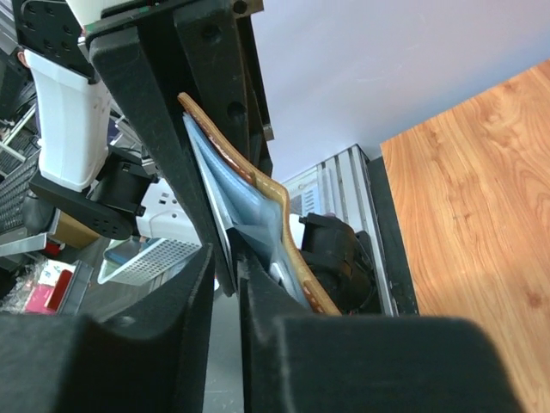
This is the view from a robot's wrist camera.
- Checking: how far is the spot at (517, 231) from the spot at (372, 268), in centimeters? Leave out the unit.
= 17.5
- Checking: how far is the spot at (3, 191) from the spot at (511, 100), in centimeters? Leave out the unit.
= 91.2
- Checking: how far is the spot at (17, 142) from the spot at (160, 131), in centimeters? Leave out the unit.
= 446.2
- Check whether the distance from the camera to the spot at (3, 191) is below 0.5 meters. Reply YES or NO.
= NO
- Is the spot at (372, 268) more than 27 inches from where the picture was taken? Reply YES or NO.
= NO
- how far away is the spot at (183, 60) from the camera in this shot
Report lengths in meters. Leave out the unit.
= 0.148
